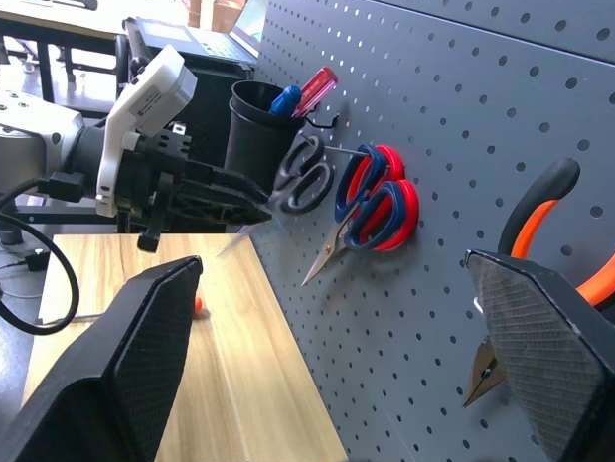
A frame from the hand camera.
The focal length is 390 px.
measured depth of the surface at [545, 47] ... 209mm
distance the surface at [545, 47] to the surface at [557, 398] ... 205mm
the surface at [517, 181] / the surface at [330, 320] distance ... 246mm
depth to the surface at [388, 133] ... 328mm
the surface at [330, 320] depth from viewpoint ... 415mm
which farther the surface at [2, 121] or the surface at [557, 398] ... the surface at [2, 121]
